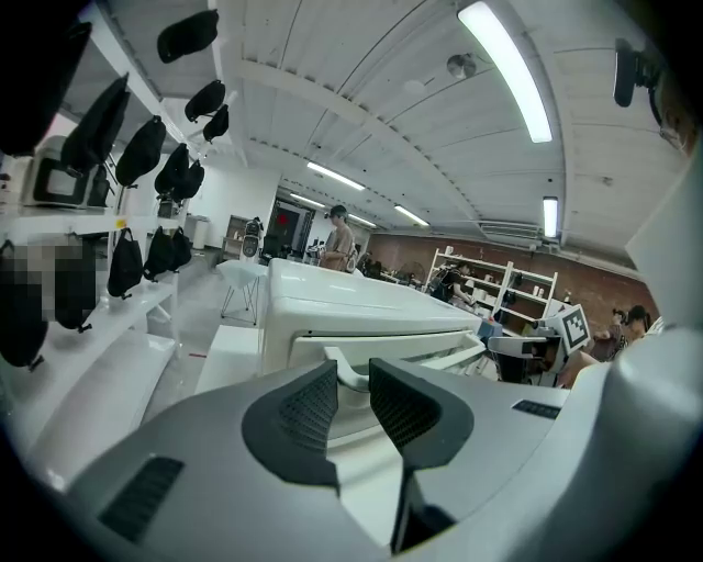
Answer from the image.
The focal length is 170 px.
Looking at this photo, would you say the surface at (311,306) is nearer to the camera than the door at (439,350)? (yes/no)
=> yes
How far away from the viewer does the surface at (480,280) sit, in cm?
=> 332.8 cm
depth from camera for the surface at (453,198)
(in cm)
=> 275.5 cm
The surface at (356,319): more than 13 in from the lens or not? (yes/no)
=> no
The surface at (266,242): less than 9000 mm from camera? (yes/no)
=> yes
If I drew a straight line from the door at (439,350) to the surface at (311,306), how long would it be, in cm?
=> 20.1 cm
